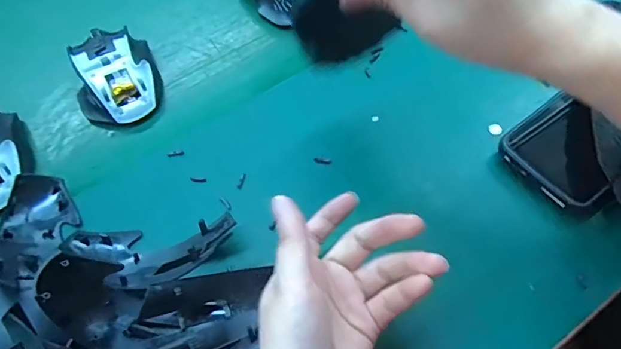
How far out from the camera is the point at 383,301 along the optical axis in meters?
0.28

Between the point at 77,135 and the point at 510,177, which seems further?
the point at 77,135

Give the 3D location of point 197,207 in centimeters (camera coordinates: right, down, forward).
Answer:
(-8.9, 2.5, 37.0)

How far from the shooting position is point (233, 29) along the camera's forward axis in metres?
0.49

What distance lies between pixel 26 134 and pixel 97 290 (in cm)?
21.0

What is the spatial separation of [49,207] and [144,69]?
14.7cm

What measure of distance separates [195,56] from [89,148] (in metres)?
0.14

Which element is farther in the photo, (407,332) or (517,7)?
(407,332)

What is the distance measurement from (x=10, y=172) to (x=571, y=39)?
412 millimetres

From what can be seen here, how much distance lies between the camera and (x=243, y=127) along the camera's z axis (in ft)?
1.34

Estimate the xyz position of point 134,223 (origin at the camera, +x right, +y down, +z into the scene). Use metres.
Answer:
(-0.135, 0.037, 0.363)

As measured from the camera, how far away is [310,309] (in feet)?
0.80

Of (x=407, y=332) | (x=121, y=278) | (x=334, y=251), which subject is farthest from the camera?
(x=407, y=332)

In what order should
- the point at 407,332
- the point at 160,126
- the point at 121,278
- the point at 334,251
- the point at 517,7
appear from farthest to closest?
the point at 160,126, the point at 407,332, the point at 121,278, the point at 334,251, the point at 517,7

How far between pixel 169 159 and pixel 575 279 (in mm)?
331

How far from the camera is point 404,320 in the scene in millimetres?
361

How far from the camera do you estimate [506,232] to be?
0.37 m

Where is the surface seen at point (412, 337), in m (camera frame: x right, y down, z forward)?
(0.077, 0.124, 0.358)

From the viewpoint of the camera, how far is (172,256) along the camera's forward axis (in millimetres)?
349

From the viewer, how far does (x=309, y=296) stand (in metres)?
0.25

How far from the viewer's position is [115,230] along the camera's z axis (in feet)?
1.17

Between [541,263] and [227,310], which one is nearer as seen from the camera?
[227,310]

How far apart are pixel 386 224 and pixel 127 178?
227mm
